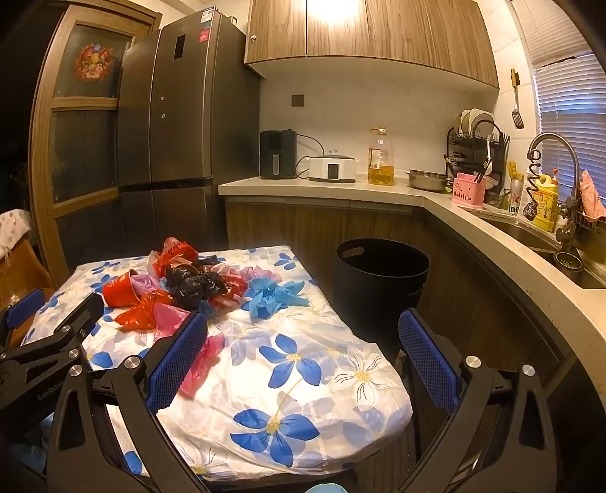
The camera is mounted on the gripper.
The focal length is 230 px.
What depth would a depth sensor at the camera report for the surface at (217, 55)? Round it.
80 cm
How long would a straight line from the kitchen counter at pixel (492, 243) to the surface at (114, 302) be? Round it.
81 cm
Next, the distance between the surface at (217, 55) and the surface at (395, 76). Round it.
106 cm
How much distance separates the camera from the kitchen counter at pixel (492, 243)? Round it.
38 cm
What's the z-distance of the surface at (202, 120) from the camera? Round it.
86 cm
Would you say the surface at (444, 363) is behind the surface at (376, 264), depth-wise, from the camera's view?
no
How far back from the lens is the surface at (395, 76)? Round it.
110 cm
How far does the surface at (444, 363) sit from the surface at (202, 120)? Round it.
112 cm
